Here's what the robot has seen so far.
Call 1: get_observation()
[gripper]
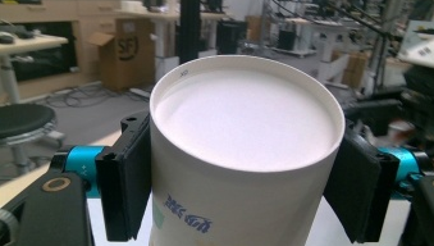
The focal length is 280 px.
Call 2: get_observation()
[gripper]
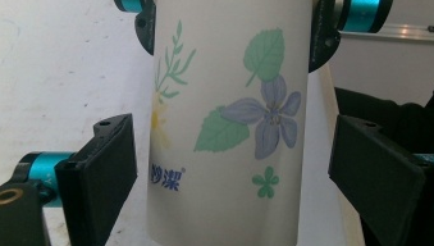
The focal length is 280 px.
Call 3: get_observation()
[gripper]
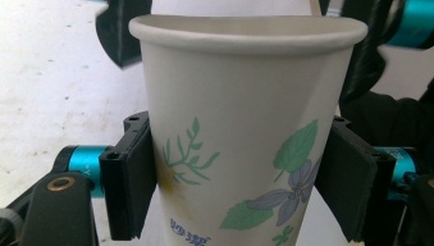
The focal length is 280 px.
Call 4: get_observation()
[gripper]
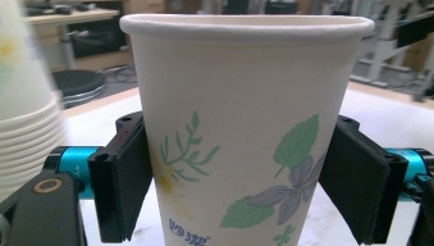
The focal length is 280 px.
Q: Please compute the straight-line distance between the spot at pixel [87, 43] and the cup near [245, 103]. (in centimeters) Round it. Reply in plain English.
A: The estimated distance from the cup near [245, 103] to the spot at pixel [87, 43] is 283 cm.
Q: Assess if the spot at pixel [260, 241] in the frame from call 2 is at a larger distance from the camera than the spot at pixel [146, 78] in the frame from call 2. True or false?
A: false
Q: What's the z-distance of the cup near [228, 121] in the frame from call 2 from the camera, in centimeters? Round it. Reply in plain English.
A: By my estimate, the cup near [228, 121] in the frame from call 2 is 8 cm from the camera.
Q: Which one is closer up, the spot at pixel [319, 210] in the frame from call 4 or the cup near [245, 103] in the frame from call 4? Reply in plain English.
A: Looking at the spot at pixel [319, 210] in the frame from call 4 and the cup near [245, 103] in the frame from call 4, the camera sits closer to the cup near [245, 103] in the frame from call 4.
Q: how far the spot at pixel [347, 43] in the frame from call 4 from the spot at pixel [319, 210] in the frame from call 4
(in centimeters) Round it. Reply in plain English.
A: In the real scene, the spot at pixel [347, 43] in the frame from call 4 and the spot at pixel [319, 210] in the frame from call 4 are separated by 23 cm, point to point.
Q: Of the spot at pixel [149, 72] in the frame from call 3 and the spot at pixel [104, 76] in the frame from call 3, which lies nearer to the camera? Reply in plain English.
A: Depth-wise, of the spot at pixel [149, 72] in the frame from call 3 and the spot at pixel [104, 76] in the frame from call 3, the nearer is the spot at pixel [149, 72] in the frame from call 3.
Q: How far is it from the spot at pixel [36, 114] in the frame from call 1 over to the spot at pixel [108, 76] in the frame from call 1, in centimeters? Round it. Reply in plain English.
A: The distance from the spot at pixel [36, 114] in the frame from call 1 to the spot at pixel [108, 76] in the frame from call 1 is 159 cm.
